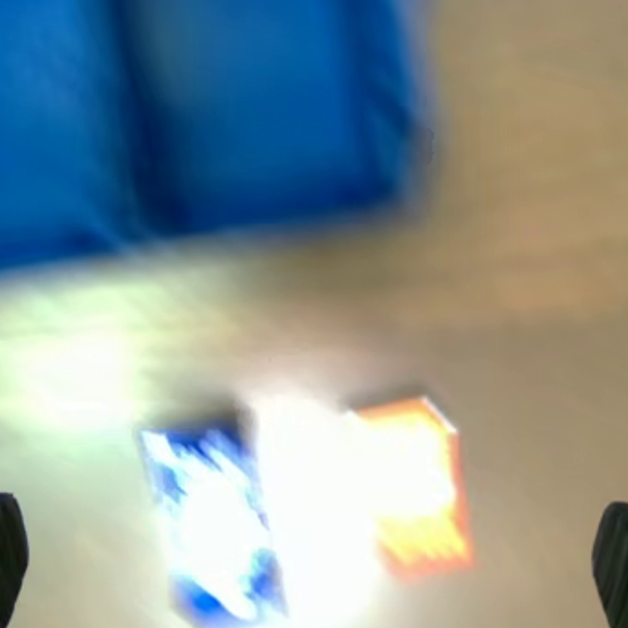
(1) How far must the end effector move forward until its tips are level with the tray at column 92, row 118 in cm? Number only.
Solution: 18.2
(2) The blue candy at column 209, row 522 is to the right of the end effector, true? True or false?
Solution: false
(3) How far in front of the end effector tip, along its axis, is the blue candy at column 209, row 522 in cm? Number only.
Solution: 10.7
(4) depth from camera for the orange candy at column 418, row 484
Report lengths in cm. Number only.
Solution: 26.6
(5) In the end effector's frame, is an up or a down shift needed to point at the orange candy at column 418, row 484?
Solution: down
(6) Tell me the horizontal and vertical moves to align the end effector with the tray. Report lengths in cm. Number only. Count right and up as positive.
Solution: (-9.7, 4.0)
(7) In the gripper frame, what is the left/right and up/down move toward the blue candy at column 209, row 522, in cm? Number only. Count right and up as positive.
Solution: (-4.3, -10.8)
